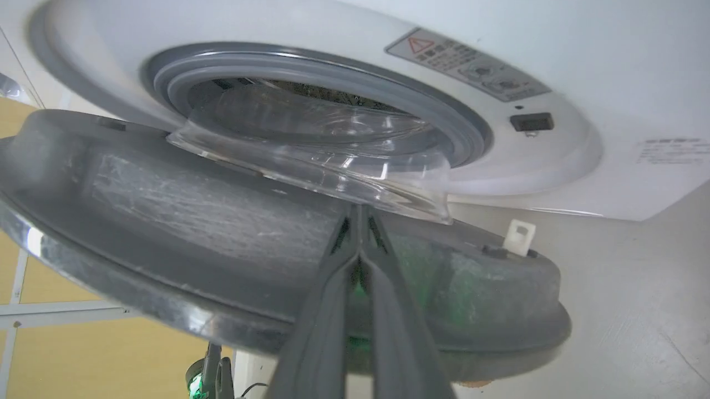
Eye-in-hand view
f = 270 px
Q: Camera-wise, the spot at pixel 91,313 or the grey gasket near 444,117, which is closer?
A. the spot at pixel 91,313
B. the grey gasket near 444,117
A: B
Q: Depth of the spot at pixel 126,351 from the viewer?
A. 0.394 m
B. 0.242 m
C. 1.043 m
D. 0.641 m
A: C
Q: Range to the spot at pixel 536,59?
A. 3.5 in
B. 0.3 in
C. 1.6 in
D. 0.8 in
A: A
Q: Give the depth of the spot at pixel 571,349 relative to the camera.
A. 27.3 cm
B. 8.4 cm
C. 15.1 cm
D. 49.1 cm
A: D
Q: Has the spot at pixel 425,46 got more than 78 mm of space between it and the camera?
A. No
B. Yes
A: B
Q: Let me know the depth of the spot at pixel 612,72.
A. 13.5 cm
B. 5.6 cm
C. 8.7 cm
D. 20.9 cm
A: C
